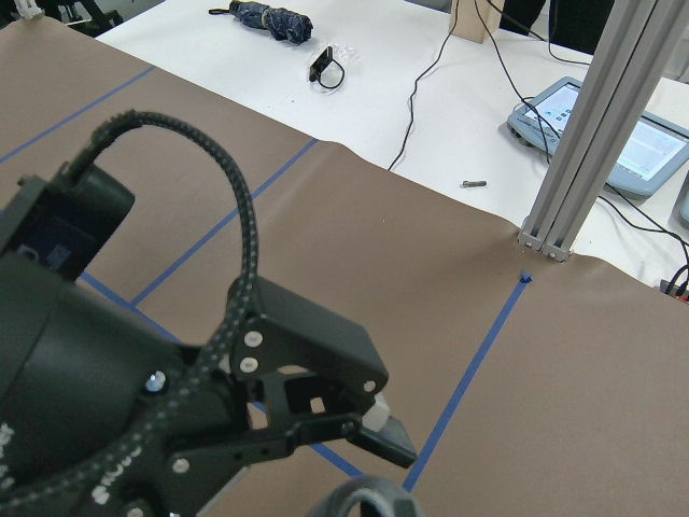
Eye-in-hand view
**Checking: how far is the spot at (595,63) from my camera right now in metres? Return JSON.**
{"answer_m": 0.470}

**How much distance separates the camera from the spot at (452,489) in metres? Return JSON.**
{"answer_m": 0.495}

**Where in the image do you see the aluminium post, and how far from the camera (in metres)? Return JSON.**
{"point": [581, 163], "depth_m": 0.547}

